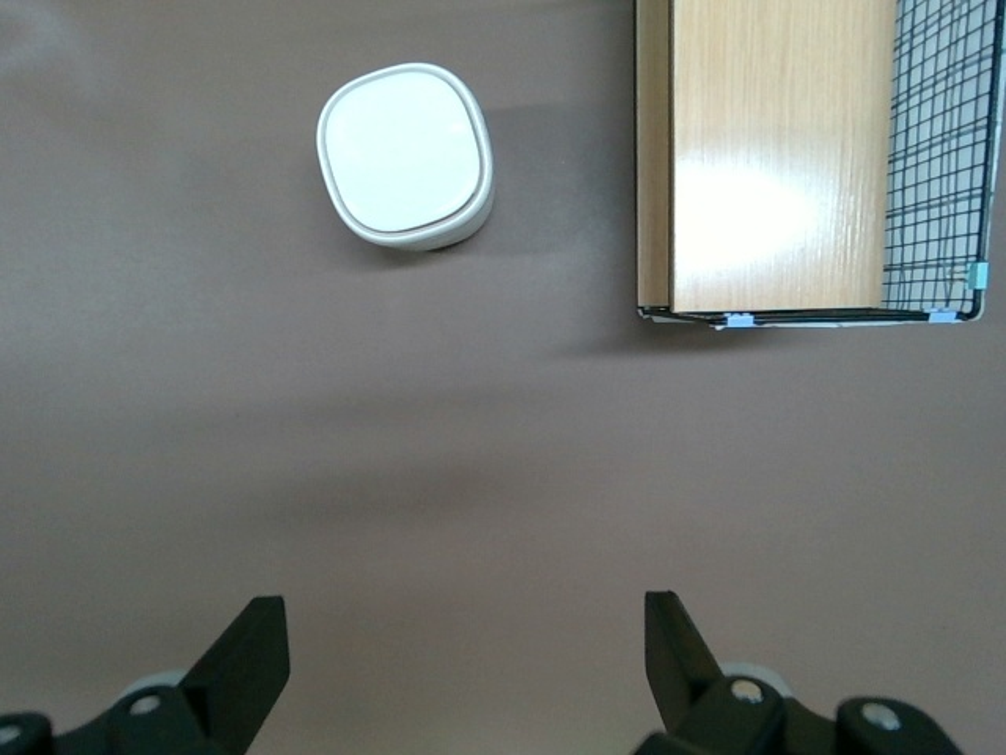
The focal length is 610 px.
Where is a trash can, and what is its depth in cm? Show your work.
Location: (406, 154)
Opposite edges: (325, 180), (489, 139)
Span in the image = √((489 - 325)² + (180 - 139)²) = 169 px
Real span ≈ 13.1 cm
Depth = focal length × real span / span in the image = 610 × 13.1 / 169 = 47.3 cm
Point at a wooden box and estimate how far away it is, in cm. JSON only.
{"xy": [778, 158], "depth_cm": 43.2}
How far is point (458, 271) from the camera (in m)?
0.610
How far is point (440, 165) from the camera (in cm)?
46.5
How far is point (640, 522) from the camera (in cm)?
63.3
